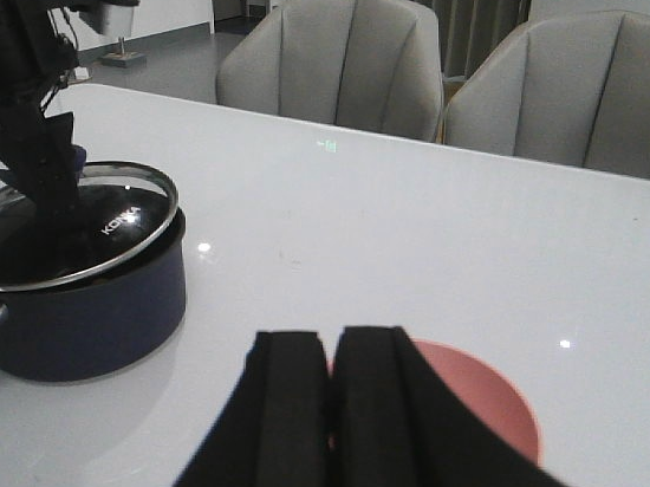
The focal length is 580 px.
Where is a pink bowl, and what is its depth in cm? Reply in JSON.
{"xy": [486, 398], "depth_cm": 36.7}
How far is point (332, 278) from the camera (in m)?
0.563
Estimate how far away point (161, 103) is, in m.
1.052
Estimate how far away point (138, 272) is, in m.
0.410
